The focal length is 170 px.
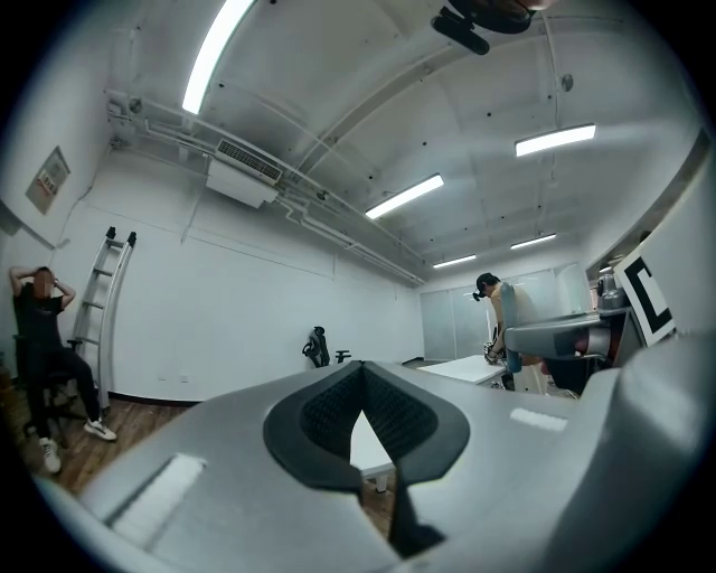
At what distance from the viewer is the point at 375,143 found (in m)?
4.007

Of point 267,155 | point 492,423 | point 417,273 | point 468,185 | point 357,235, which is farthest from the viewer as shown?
point 417,273

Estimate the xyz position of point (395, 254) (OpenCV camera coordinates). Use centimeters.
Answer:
(187.8, -187.9, 997.5)

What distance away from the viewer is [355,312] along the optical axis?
7291 mm

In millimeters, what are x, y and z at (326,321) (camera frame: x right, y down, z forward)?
(-1403, 1328, 6078)

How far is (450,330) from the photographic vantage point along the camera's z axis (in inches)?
389.27

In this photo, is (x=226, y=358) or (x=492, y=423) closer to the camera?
(x=492, y=423)

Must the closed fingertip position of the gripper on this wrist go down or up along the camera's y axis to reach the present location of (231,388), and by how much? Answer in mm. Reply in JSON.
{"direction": "down", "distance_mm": 2648}

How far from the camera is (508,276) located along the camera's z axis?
801.7cm

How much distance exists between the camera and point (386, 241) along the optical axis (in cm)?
849.5

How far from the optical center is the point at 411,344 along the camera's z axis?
10.500m

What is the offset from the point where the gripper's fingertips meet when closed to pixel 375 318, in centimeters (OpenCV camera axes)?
(54.1, 155.5, 811.7)

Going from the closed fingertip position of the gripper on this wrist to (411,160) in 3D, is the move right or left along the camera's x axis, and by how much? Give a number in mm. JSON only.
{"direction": "right", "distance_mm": 1469}

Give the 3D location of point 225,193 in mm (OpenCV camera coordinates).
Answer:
(-3893, -2608, 3618)

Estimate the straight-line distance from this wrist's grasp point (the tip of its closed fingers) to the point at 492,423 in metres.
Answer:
0.173

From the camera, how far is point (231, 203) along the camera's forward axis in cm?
411.9

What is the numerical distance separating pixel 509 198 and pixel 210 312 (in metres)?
11.381

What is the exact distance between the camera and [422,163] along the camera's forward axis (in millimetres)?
4629

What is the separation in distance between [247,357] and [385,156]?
707.3cm

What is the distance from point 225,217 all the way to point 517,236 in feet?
43.955

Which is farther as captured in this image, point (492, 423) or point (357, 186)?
point (357, 186)

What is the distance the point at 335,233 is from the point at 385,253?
4.146 meters

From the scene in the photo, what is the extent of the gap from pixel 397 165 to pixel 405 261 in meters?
6.554

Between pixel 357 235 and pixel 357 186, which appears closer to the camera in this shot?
pixel 357 186

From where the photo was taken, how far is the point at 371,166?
15.712 feet

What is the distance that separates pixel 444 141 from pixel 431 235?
5445 millimetres

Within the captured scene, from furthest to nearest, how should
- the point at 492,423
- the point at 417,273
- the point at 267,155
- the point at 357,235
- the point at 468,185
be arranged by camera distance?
the point at 417,273 → the point at 357,235 → the point at 468,185 → the point at 267,155 → the point at 492,423
